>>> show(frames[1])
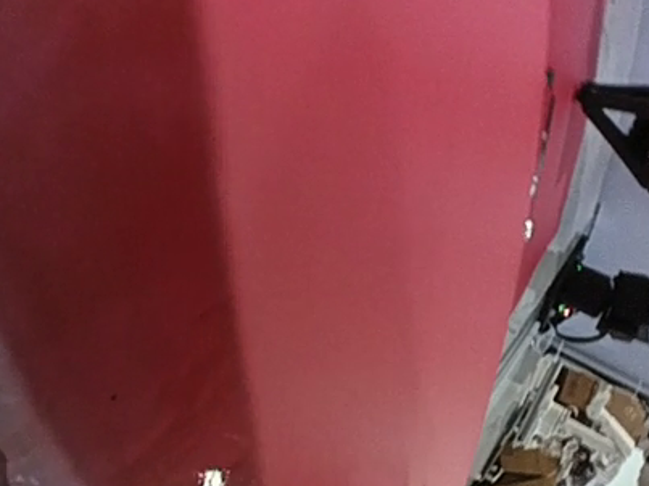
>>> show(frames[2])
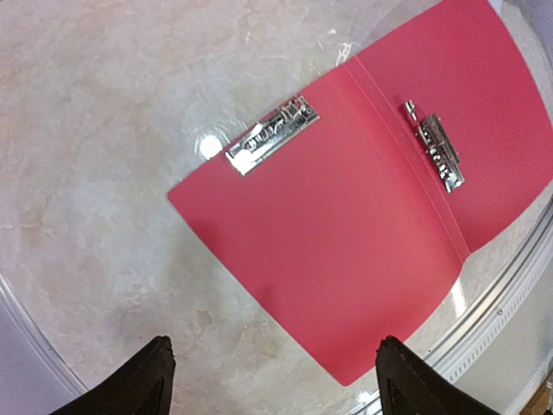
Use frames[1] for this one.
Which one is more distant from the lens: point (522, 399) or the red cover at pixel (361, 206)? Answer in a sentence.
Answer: Point (522, 399) is farther.
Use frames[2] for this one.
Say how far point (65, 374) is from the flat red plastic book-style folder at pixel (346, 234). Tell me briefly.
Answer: Around 36.2 centimetres.
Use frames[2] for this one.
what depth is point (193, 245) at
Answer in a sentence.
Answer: I'd say 27.2 centimetres.
